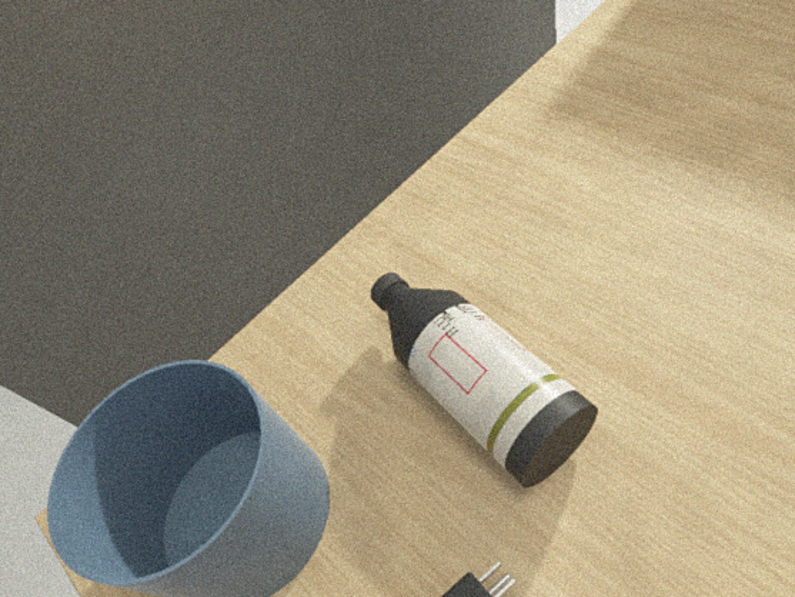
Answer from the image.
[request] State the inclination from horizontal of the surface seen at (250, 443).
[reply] 0 deg
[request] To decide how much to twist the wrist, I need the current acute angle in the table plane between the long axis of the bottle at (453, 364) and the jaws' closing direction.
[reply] 49 deg
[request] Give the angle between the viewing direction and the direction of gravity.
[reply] 40 deg
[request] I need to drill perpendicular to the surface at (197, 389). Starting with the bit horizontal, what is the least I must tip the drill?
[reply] 1 deg
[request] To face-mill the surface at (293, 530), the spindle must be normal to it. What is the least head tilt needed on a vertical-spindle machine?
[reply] 89 deg
